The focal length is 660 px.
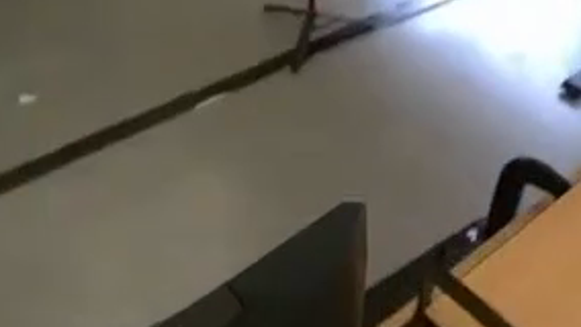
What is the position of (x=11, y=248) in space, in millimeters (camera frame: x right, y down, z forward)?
(-615, 187, 1670)

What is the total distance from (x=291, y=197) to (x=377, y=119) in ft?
1.30

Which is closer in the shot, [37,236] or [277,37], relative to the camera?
[37,236]

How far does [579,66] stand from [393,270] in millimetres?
1129

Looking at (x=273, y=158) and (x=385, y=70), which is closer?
(x=273, y=158)

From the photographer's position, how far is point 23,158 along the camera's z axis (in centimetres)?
187.4

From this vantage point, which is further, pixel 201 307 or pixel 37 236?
pixel 37 236

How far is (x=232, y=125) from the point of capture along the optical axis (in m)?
1.96

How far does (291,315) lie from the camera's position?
0.07 meters

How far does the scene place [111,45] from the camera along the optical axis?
2.23 m

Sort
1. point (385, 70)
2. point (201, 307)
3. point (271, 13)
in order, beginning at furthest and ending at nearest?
point (271, 13), point (385, 70), point (201, 307)

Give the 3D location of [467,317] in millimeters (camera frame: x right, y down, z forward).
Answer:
(90, 78, 331)

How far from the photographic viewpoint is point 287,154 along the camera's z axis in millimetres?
1874

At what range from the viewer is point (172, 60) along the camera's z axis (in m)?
2.18

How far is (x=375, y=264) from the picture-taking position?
5.268 feet

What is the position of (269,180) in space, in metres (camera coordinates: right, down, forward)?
(-0.048, 0.044, 1.805)

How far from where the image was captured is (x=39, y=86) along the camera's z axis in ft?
6.86

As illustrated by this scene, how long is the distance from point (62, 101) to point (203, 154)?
0.47m

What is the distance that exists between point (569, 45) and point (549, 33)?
0.314ft

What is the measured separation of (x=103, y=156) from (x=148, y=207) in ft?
0.75

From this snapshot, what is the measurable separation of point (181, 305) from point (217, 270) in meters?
0.11

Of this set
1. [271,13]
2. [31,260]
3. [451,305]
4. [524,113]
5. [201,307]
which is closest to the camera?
[201,307]

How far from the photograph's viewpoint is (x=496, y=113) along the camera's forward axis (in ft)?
6.53
